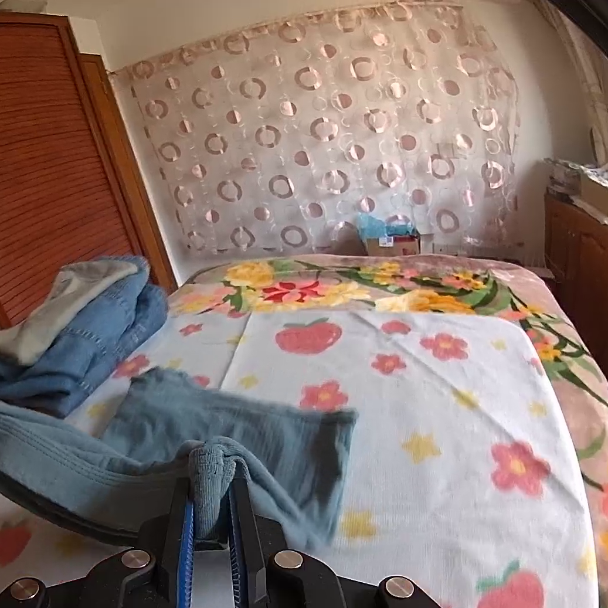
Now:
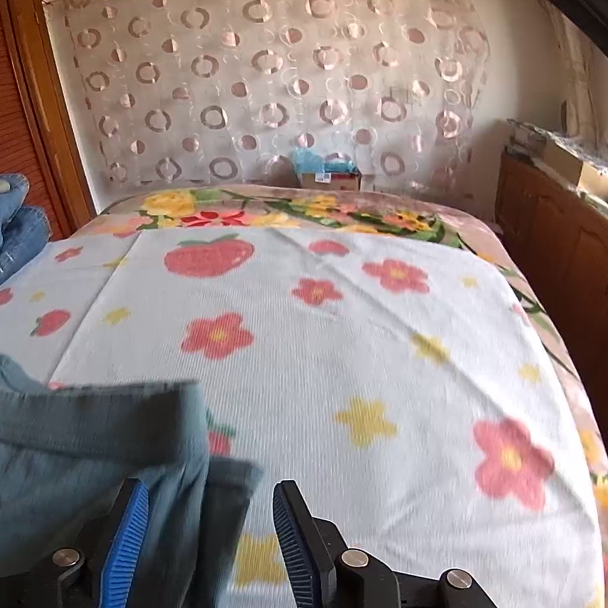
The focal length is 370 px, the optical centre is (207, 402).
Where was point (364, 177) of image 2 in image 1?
[423, 238]
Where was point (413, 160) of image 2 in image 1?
[465, 215]
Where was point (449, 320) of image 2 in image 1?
[481, 376]
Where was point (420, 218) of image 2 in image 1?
[475, 277]
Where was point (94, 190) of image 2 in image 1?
[173, 256]
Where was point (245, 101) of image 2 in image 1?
[308, 169]
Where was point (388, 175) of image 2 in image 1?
[445, 233]
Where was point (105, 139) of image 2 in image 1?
[181, 208]
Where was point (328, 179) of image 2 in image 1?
[390, 242]
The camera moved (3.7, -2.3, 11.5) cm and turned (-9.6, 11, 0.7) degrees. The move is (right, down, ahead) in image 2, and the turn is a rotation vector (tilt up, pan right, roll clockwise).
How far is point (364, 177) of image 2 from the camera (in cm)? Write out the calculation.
Match in image 1: (423, 238)
Lens distortion: too large to triangulate
Depth ≈ 158.1 cm
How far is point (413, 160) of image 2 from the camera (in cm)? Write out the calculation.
Match in image 1: (465, 215)
Lens distortion: too large to triangulate
Depth ≈ 141.6 cm
